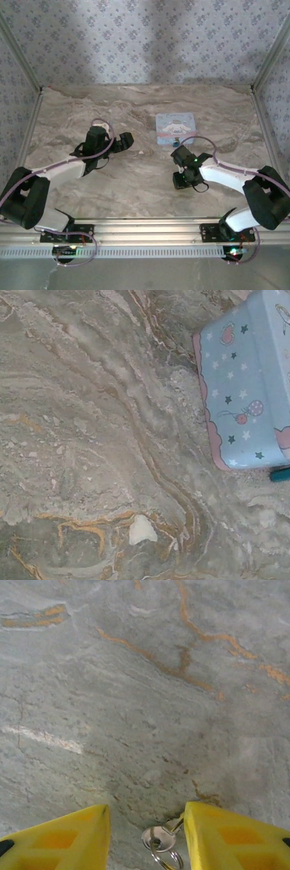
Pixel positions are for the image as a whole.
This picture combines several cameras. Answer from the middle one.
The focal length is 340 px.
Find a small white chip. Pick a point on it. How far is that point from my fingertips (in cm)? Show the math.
Where the fingertips would meet: pixel (153, 538), depth ≈ 9.3 cm
Small white chip: pixel (143, 529), depth ≈ 21.2 cm
Ahead = object depth − fingertip depth = 21.2 − 9.3 = 11.9 cm
Right of the fingertips ≈ -0.5 cm
Down from the fingertips ≈ 3.9 cm
Distance = √(ahead² + right² + down²) = √(11.9² + (-0.5)² + 3.9²) = 12.5 cm
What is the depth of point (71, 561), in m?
0.179
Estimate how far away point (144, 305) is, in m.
0.271
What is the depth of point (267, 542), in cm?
28.0
